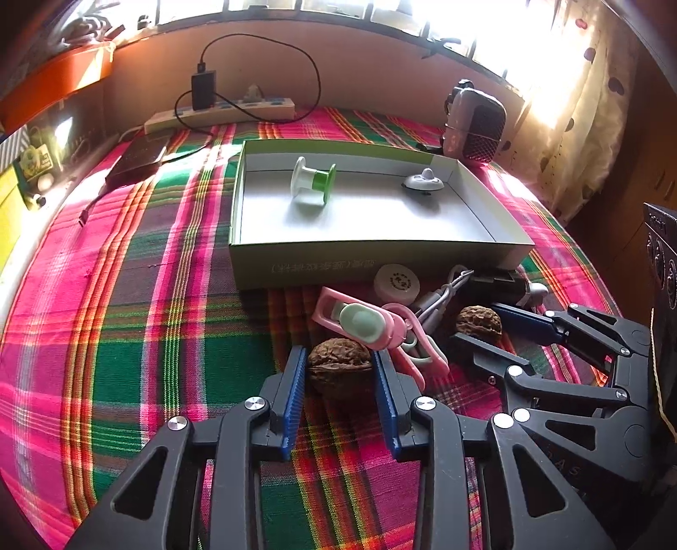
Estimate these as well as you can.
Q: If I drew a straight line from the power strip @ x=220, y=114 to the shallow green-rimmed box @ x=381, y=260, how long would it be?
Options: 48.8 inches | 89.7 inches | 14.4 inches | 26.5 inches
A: 14.4 inches
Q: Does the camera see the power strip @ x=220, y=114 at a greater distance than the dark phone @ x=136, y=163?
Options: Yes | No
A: Yes
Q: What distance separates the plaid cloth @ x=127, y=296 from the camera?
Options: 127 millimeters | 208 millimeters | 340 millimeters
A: 127 millimeters
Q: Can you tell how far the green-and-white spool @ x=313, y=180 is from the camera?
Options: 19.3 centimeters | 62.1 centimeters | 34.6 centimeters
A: 19.3 centimeters
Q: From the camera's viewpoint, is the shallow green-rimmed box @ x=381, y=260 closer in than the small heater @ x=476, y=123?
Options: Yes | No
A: Yes
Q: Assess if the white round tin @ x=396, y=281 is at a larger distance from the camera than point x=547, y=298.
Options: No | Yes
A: No
